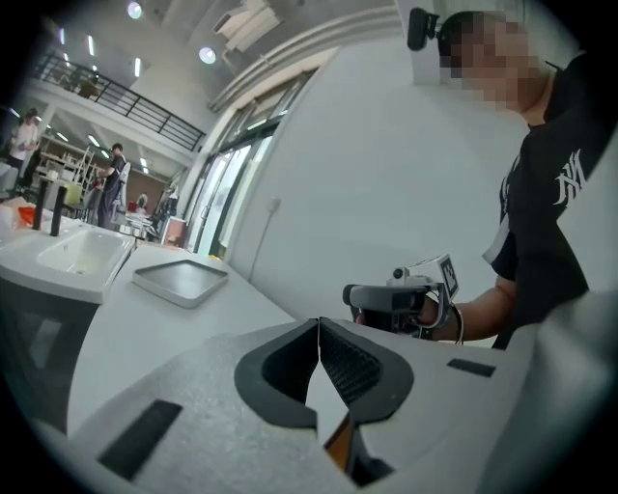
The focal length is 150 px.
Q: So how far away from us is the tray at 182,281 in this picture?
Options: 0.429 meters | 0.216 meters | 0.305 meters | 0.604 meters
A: 0.429 meters
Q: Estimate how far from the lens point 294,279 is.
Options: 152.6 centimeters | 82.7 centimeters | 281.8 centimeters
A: 82.7 centimeters
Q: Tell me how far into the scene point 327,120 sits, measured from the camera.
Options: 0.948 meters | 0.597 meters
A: 0.948 meters
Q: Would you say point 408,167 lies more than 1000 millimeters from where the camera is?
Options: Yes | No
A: No
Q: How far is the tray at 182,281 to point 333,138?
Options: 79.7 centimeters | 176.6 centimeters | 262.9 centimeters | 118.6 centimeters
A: 118.6 centimeters
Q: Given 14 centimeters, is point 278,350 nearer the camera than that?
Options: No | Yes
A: Yes
